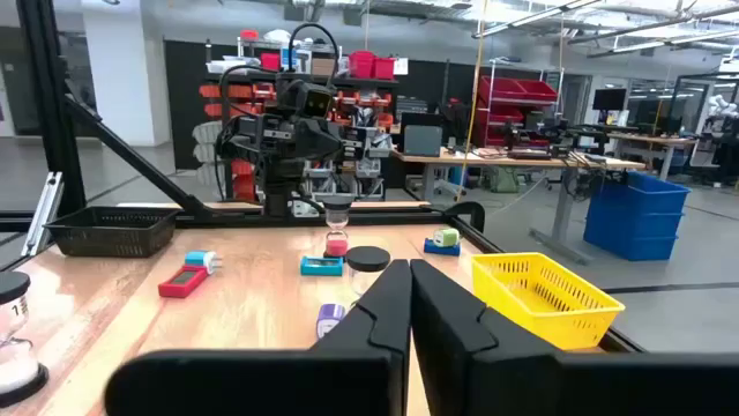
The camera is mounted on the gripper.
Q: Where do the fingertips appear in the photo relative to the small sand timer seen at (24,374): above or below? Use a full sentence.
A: In the photo, the fingertips are above the small sand timer seen at (24,374).
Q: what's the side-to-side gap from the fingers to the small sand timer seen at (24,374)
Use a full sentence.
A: Lining my fingers up with the small sand timer seen at (24,374) takes a sideways move of 30.6 cm to the left.
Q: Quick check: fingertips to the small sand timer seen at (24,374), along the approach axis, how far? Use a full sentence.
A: The forward offset of the small sand timer seen at (24,374) from the gripper's fingertips along the tool axis is 15.0 cm.
